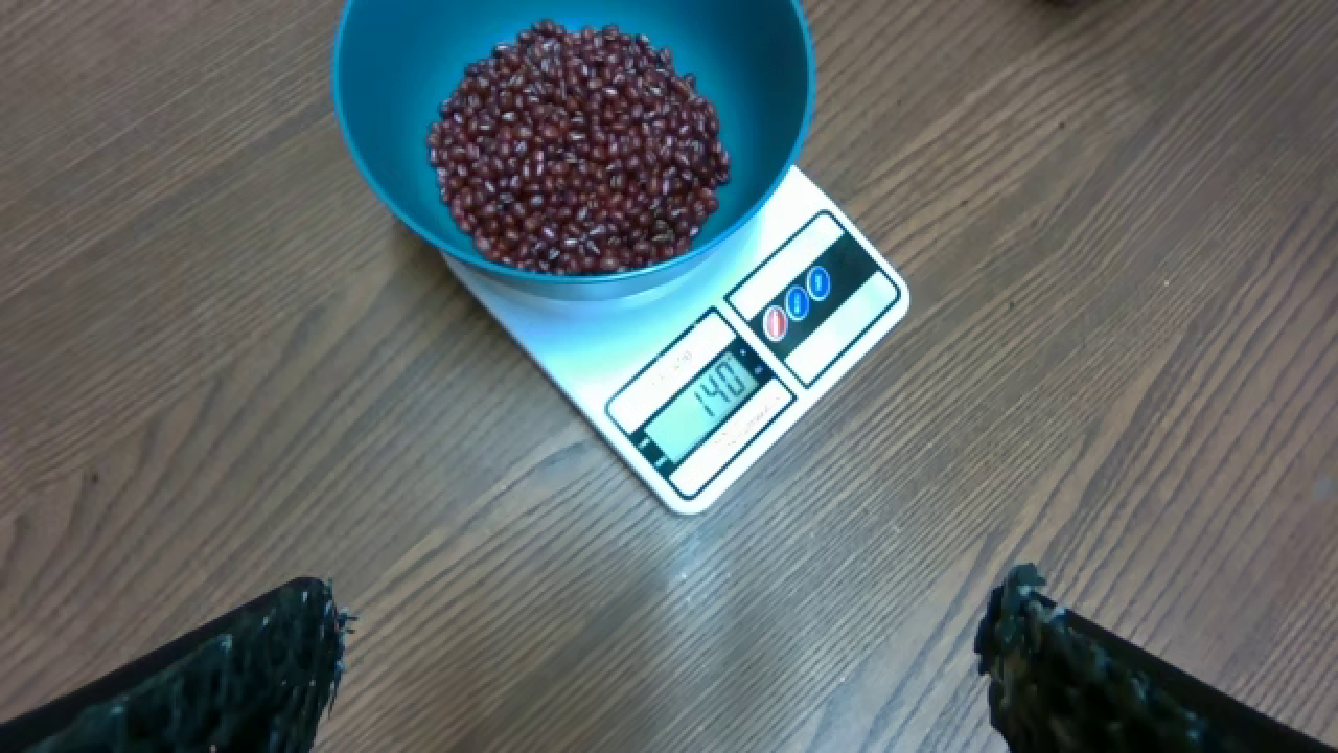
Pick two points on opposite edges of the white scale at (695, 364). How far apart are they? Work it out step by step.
Real span ≈ 15.0 cm
Opposite edges: (568, 396), (806, 179)
Span in pixels = √((806 - 568)² + (396 - 179)²) = 322 px
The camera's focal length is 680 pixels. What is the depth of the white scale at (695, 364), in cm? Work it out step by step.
Depth = focal length · real span / span in pixels = 680 · 15.0 / 322 = 31.7 cm
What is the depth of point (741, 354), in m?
0.301
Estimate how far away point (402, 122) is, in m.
0.265
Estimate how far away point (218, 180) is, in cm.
32.3
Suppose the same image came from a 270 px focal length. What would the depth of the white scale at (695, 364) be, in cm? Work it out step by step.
Depth = focal length · real span / span in pixels = 270 · 15.0 / 322 = 12.6 cm
